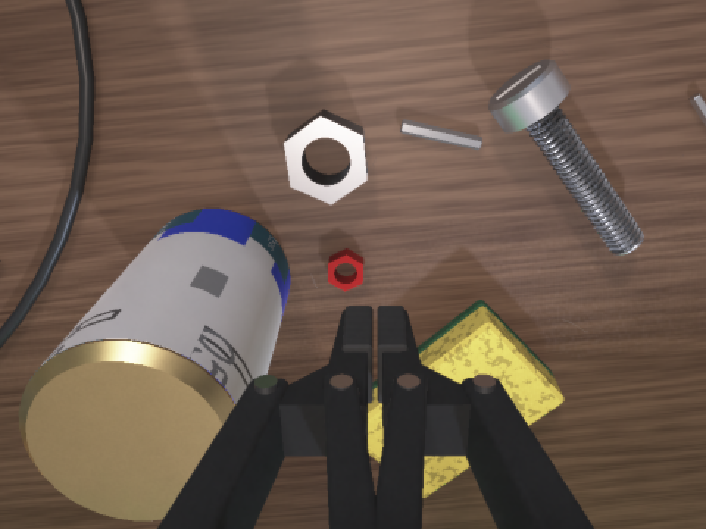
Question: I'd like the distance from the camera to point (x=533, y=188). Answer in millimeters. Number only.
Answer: 274

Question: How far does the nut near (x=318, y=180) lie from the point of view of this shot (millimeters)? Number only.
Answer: 264

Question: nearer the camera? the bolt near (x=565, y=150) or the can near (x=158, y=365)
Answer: can

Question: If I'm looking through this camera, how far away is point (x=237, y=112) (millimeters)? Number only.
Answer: 265

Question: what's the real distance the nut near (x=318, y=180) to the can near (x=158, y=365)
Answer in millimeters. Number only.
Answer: 118

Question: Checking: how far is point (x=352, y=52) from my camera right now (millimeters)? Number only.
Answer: 253

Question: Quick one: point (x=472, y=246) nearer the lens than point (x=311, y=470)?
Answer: Yes

